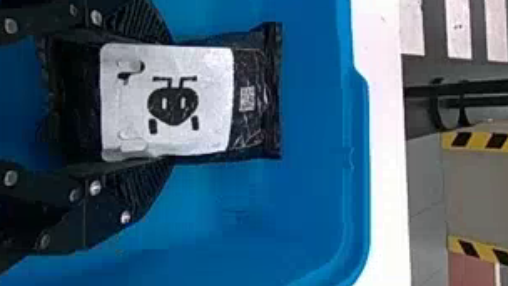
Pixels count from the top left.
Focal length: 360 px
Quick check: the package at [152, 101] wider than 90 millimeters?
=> no
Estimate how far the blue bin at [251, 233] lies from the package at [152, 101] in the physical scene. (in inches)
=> 4.7 inches
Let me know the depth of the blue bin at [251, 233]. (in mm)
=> 238 millimeters
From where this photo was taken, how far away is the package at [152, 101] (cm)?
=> 16.8 centimeters
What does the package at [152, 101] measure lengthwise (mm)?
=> 113 millimeters
